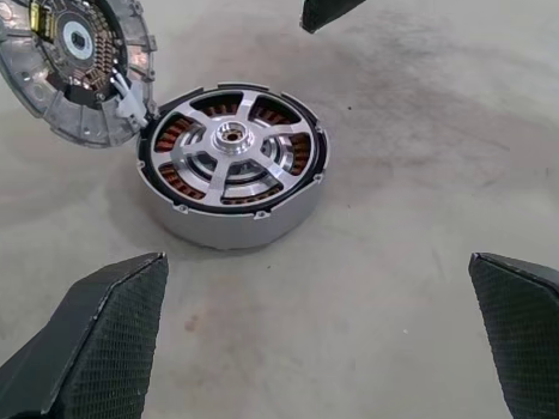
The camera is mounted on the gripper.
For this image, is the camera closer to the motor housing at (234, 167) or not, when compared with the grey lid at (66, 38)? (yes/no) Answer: No.
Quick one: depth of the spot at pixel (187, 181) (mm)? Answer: Somewhere near 216 millimetres.
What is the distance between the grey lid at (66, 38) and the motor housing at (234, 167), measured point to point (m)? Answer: Approximately 0.088 metres.
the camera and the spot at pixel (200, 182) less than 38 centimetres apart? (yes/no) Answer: Yes.
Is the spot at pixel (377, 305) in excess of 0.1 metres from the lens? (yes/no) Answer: Yes.
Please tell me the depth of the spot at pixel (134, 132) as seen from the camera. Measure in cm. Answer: 22.0 centimetres.
